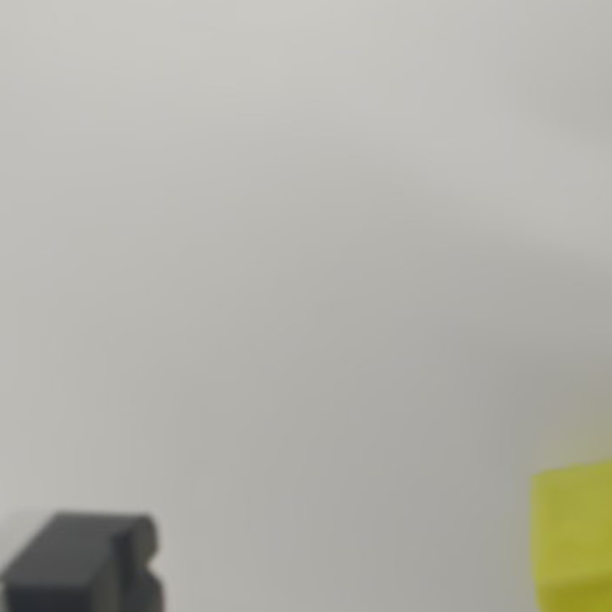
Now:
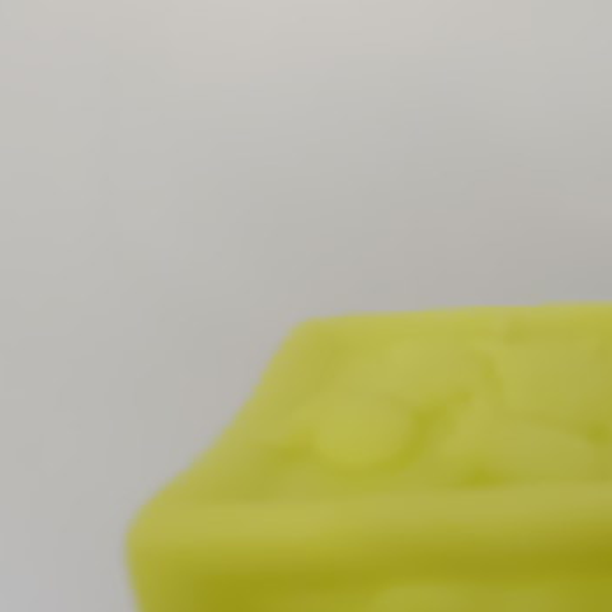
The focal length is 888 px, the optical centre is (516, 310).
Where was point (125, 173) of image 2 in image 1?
[212, 549]
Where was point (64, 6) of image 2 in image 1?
[118, 393]
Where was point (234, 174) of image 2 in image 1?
[331, 530]
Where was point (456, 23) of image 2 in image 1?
[555, 337]
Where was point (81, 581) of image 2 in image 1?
out of view
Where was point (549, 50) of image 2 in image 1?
out of view
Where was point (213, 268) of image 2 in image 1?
out of view
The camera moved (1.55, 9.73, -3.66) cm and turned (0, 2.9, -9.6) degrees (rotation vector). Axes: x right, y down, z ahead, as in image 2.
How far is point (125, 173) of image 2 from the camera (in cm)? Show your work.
Match in image 1: (212, 549)
Lens distortion: small
With the camera's turn undone = (212, 549) rotated by (0, -2.9, 9.6) degrees = (124, 495)
Parallax in y = 495 - 173 = 322 px
Pixels from centre = 495 - 310 = 185 px
Depth = (focal length * move down - pixels from centre * move ahead) / parallax = (888 * 9.73 - 185 * (-3.66)) / 322 = (8640.24 - (-677.1)) / 322 = 9317.34 / 322 = 28.9 cm
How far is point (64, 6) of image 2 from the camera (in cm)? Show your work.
Match in image 1: (118, 393)
Lens distortion: small
With the camera's turn undone = (118, 393) rotated by (0, -2.9, 9.6) degrees = (54, 322)
Parallax in y = 322 - 6 = 316 px
Pixels from centre = 322 - 310 = 12 px
Depth = (focal length * move down - pixels from centre * move ahead) / parallax = (888 * 9.73 - 12 * (-3.66)) / 316 = (8640.24 - (-43.92)) / 316 = 8684.16 / 316 = 27.5 cm
